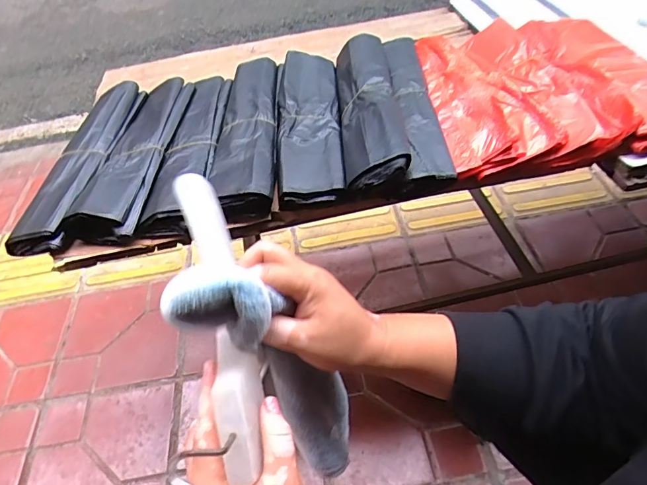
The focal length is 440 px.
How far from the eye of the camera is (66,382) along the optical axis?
1.013 m

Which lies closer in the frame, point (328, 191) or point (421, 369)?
point (421, 369)

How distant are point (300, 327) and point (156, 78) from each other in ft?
2.262

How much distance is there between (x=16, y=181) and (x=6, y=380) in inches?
32.32

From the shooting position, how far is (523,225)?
123.0 cm

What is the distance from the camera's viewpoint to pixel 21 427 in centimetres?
94.4

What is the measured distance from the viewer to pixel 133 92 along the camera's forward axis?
0.731 metres

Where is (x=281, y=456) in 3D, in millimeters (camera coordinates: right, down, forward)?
(-28, 145, 296)

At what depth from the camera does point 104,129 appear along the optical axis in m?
0.665

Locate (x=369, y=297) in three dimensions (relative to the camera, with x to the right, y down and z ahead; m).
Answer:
(0.114, 0.136, 1.075)

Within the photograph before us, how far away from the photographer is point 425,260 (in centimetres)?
118.2

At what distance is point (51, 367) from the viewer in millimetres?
1039

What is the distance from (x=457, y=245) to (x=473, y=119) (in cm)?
71.5

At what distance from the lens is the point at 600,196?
1.345 meters

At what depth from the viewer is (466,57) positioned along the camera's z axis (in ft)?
2.386

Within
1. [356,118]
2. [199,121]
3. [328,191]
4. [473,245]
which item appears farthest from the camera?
[473,245]

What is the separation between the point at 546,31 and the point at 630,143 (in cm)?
29.8

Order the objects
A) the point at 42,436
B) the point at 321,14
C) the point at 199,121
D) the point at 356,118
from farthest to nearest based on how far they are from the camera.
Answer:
the point at 321,14 → the point at 42,436 → the point at 199,121 → the point at 356,118

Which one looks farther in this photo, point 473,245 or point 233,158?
point 473,245

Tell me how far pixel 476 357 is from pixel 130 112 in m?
0.634

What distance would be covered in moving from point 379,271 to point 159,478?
67.6 centimetres

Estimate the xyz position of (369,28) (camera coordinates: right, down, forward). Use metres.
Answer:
(0.097, -0.454, 0.929)

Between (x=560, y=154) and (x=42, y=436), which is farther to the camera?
(x=42, y=436)
